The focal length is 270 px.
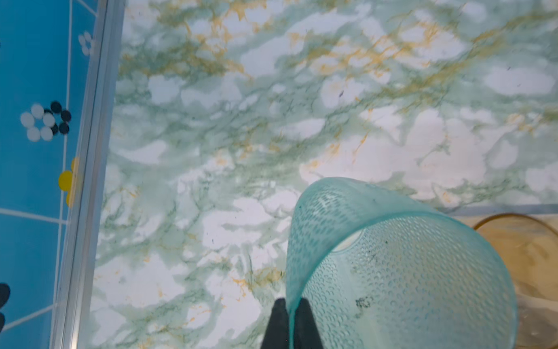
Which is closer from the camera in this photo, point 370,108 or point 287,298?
point 287,298

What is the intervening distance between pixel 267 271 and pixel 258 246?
30mm

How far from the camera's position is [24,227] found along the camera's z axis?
1.150 feet

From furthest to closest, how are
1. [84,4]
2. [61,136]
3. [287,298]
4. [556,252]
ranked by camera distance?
[84,4] > [61,136] > [556,252] > [287,298]

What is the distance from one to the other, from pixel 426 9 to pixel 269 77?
0.238m

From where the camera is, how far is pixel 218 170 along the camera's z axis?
36.3 centimetres

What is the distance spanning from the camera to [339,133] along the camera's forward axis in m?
0.356

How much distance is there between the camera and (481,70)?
1.145ft

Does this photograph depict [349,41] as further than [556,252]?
Yes

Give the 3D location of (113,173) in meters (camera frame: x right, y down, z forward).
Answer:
(-0.226, -0.003, 0.377)

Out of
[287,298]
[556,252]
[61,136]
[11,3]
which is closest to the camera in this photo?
[287,298]

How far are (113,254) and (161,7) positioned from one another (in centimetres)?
33.7

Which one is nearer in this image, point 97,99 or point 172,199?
point 172,199

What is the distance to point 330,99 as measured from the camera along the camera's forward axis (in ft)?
1.189

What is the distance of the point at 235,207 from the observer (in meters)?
0.355

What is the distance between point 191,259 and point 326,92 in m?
0.270

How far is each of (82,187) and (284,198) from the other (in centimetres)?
30.2

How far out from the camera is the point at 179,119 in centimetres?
37.7

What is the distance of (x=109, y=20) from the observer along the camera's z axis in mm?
430

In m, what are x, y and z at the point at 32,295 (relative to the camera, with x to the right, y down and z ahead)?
(-0.315, 0.143, 0.363)

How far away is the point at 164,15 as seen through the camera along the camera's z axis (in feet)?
1.313

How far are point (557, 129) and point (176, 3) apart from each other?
546mm

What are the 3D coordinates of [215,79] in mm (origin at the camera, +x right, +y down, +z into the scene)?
(-89, -127, 380)
